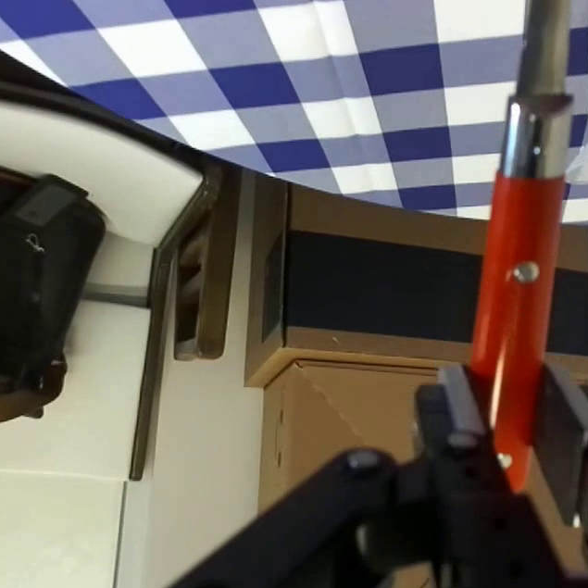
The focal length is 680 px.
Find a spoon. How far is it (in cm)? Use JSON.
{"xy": [521, 250], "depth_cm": 13.8}
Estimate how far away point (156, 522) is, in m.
1.120
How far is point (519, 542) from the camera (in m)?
0.094
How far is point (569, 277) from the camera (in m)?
1.155
